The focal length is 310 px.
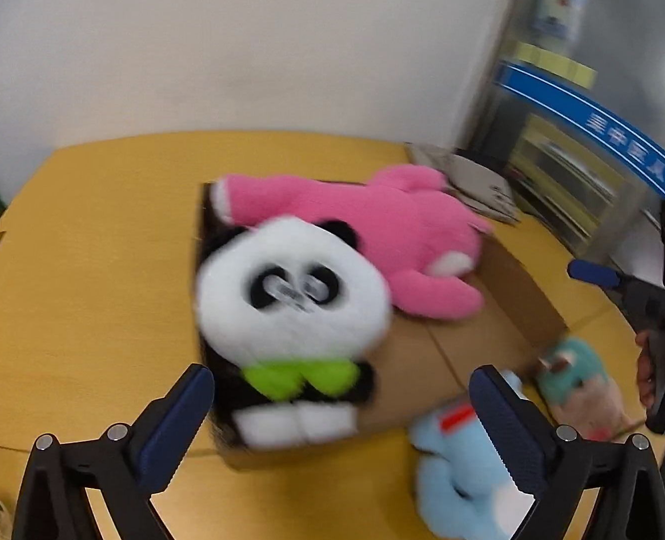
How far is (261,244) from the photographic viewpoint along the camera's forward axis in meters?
0.249

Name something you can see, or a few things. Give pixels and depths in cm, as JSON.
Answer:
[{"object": "yellow table", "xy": [96, 251], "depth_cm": 35.7}, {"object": "light blue plush", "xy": [466, 477], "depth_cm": 19.7}, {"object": "pink plush", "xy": [396, 231], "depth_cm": 37.8}, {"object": "open cardboard box", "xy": [512, 301], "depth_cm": 43.0}, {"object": "panda plush", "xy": [291, 312], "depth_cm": 22.9}]

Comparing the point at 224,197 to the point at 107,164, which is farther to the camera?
the point at 107,164

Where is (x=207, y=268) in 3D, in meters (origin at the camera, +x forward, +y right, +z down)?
(0.245, -0.105, -0.001)

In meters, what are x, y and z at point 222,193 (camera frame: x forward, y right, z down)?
(0.355, -0.135, -0.094)

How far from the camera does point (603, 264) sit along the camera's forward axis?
25.44 inches

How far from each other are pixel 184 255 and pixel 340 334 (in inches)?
10.63

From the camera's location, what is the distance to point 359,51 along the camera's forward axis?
30.46 inches

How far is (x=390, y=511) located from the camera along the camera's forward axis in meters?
0.217

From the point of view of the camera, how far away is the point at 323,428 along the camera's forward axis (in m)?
0.227

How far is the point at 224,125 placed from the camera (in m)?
0.826

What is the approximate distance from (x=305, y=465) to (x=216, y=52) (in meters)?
0.937

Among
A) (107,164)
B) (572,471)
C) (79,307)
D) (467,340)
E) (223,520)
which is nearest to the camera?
(572,471)

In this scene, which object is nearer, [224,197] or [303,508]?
[303,508]

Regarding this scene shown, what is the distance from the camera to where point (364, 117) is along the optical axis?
94.4 centimetres

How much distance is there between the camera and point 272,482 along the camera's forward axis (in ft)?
0.726

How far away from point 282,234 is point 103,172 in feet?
1.808

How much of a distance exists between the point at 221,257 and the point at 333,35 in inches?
32.73
